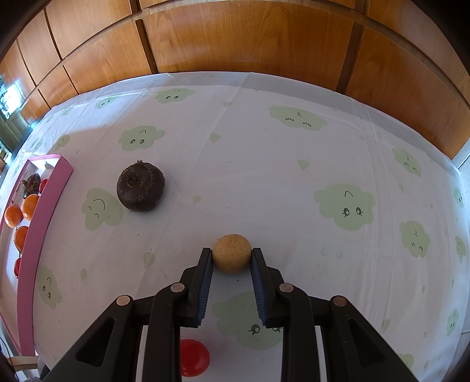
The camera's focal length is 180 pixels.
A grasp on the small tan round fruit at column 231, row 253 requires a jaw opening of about 2.5 cm.
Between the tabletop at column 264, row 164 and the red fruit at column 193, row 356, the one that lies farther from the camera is the tabletop.
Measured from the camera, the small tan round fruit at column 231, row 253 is 10.9 cm away.
